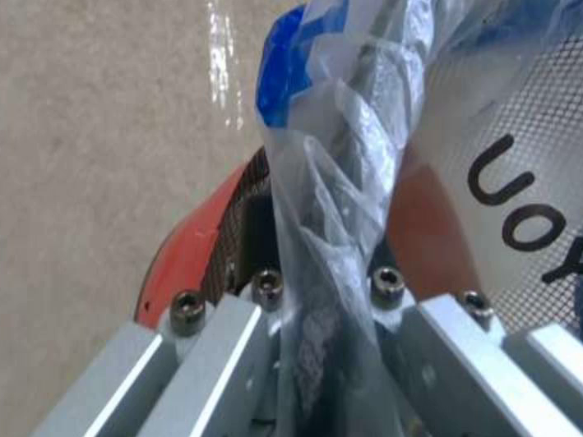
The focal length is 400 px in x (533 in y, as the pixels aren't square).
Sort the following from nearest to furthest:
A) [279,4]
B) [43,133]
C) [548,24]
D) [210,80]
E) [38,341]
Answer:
[548,24] → [38,341] → [43,133] → [210,80] → [279,4]

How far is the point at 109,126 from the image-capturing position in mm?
432

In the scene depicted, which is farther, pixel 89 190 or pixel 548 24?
pixel 89 190

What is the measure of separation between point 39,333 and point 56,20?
26.0 centimetres

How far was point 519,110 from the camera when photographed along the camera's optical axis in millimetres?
175

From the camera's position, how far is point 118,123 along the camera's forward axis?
0.44 m

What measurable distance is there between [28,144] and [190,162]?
0.557 feet

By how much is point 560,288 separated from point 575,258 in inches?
0.57

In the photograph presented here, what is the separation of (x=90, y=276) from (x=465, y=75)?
1.197 ft

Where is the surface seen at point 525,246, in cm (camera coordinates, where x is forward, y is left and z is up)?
(20.5, -11.4, -1.0)

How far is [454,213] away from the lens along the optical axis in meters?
0.21

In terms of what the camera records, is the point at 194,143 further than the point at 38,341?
Yes

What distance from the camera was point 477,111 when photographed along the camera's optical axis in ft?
0.58

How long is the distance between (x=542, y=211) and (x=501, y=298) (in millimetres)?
44

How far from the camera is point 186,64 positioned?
1.635 feet

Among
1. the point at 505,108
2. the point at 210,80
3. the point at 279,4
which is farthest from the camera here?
the point at 279,4

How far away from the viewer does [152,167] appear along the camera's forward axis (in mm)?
447

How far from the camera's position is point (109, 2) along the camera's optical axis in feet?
1.52

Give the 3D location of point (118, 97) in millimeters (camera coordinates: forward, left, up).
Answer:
(445, 199, 105)

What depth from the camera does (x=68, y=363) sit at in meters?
0.37

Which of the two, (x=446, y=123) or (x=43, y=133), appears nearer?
(x=446, y=123)

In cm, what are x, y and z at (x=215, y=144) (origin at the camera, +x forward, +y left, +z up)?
(49.4, 9.5, 7.0)

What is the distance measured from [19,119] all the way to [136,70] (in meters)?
0.13
